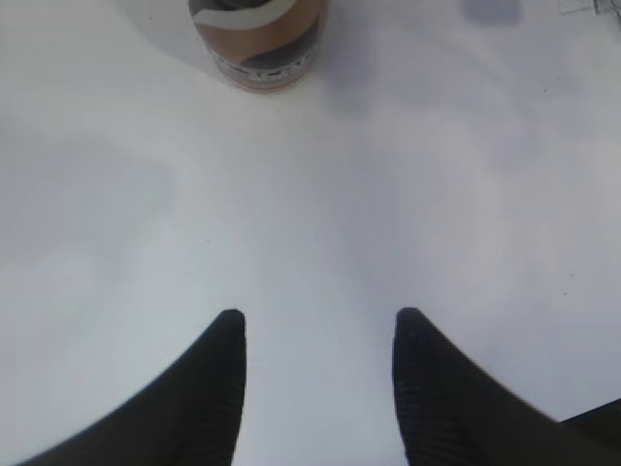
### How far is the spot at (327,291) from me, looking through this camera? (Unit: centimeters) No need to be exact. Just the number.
29

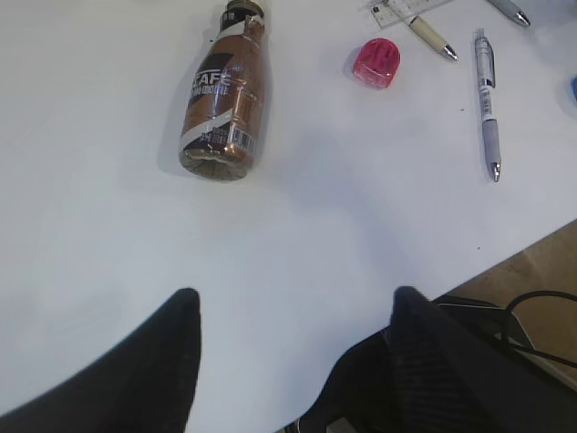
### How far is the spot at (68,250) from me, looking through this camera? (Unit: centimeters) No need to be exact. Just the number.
35

